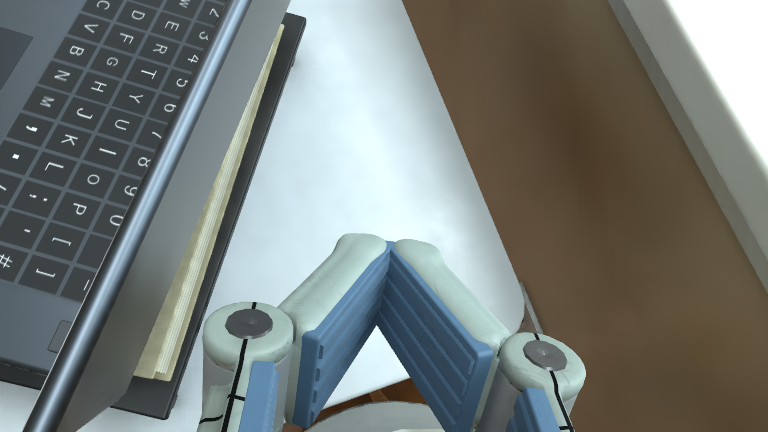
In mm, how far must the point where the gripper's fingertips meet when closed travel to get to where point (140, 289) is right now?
81

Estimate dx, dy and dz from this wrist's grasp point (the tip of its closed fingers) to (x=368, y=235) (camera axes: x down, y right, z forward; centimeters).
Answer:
(-1.4, -0.4, 0.0)

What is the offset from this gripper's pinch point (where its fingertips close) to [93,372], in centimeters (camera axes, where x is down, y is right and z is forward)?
(1.9, -7.0, 0.3)

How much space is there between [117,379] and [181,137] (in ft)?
0.407

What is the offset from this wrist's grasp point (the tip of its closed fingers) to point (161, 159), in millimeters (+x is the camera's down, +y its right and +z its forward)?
(-32, -53, 2)

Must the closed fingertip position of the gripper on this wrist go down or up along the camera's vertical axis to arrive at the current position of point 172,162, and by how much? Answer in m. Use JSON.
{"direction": "up", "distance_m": 0.032}

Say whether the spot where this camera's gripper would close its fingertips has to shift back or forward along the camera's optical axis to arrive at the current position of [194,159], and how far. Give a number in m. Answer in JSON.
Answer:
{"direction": "forward", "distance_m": 0.040}

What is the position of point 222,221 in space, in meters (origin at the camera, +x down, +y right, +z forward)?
(0.004, -0.121, 0.397)

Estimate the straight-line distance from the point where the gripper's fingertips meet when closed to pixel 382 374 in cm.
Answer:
32.8

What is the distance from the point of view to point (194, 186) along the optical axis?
205mm

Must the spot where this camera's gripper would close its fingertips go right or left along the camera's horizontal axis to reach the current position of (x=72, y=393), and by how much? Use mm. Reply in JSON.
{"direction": "left", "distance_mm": 65}

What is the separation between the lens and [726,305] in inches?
17.87

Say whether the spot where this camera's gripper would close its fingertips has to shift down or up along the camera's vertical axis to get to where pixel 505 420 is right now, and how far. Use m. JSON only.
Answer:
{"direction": "down", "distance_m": 0.018}

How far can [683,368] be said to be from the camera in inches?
20.70

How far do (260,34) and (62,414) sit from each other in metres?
0.172

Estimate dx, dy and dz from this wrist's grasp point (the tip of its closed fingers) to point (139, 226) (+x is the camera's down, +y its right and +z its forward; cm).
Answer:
(-1.6, -5.6, -0.3)

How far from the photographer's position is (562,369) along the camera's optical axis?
9.2 centimetres

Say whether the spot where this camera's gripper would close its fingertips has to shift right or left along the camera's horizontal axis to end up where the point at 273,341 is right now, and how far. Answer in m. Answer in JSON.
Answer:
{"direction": "left", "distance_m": 0.018}

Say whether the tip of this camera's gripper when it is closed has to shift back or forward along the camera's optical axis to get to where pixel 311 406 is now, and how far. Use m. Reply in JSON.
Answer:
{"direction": "back", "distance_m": 0.028}
